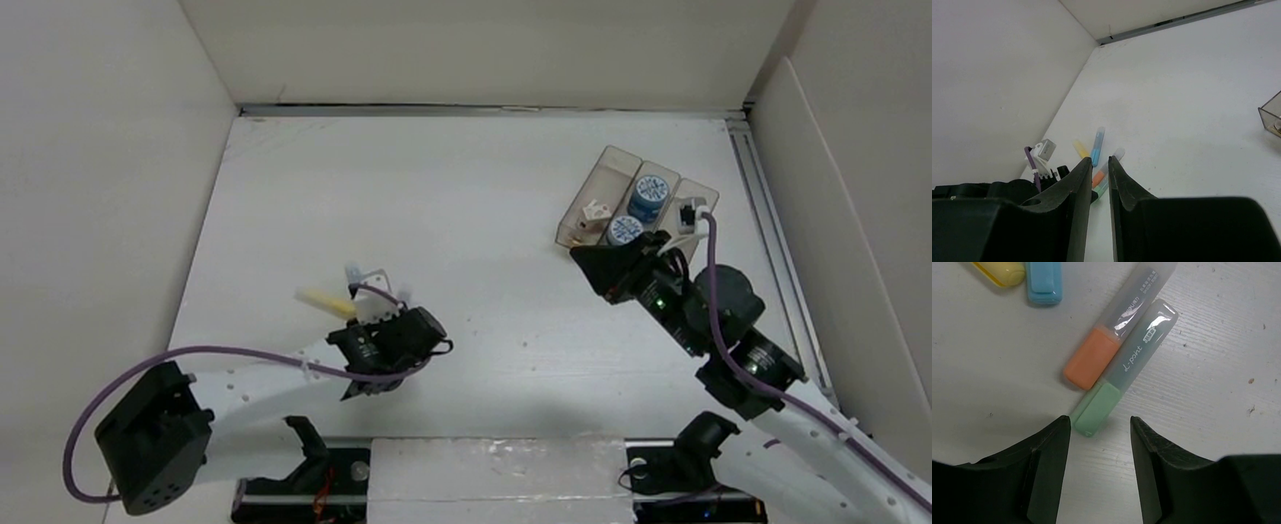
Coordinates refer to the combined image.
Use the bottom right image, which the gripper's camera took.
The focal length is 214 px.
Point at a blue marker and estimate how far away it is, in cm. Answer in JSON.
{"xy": [1044, 284], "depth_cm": 14.0}
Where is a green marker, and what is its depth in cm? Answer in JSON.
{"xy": [1120, 379], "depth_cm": 15.9}
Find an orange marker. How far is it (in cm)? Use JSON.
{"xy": [1117, 322], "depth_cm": 15.2}
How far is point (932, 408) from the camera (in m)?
0.157
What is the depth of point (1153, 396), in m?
0.178
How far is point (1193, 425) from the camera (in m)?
0.187
